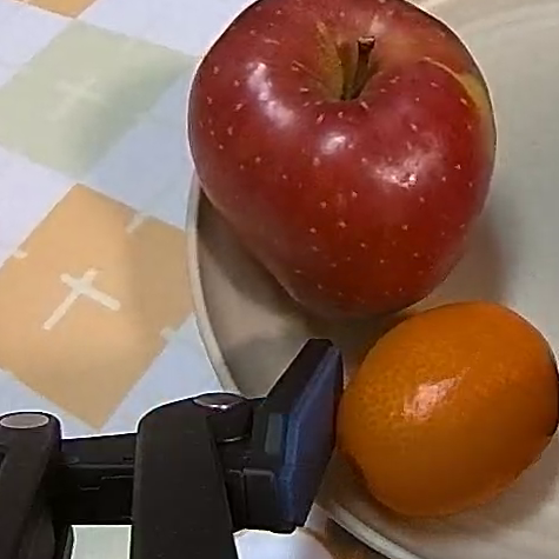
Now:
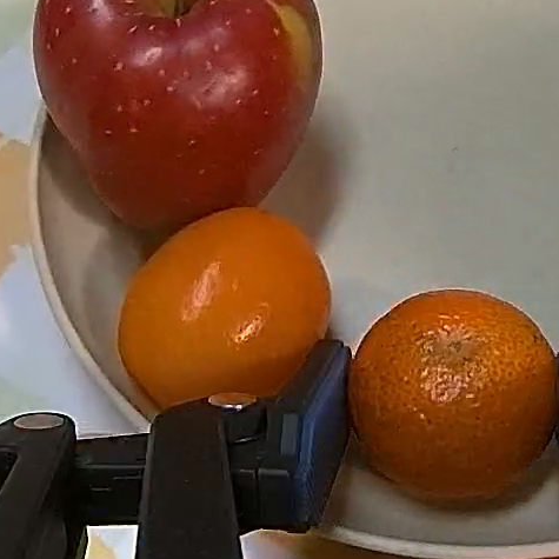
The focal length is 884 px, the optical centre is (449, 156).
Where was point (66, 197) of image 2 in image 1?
[230, 281]
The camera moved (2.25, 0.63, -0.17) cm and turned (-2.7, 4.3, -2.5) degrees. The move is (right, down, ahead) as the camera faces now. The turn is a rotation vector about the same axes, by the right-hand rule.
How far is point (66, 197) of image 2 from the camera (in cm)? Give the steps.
Match in image 1: (230, 281)
Lens distortion: too large to triangulate
Depth by eye ≈ 17.7 cm
